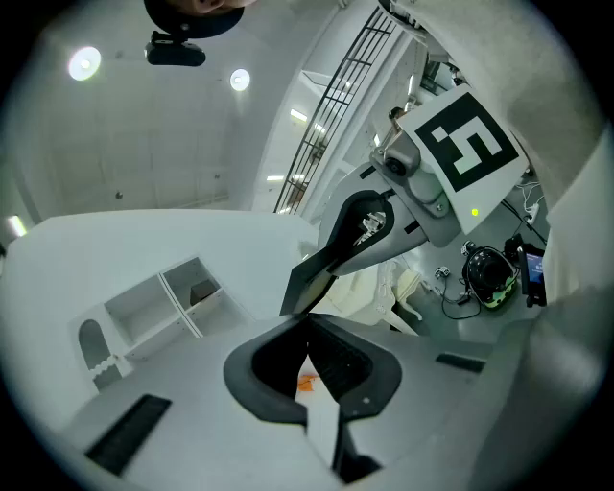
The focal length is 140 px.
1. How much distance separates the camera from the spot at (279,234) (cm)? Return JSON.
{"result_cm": 197.2}
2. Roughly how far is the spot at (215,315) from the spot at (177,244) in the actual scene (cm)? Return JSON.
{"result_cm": 81.2}
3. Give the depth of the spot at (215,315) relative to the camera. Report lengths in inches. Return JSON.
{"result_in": 35.6}
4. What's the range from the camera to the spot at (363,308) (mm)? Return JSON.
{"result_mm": 1154}
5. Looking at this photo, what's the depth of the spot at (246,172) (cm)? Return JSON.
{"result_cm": 379.5}
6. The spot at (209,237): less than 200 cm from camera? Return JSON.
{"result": true}
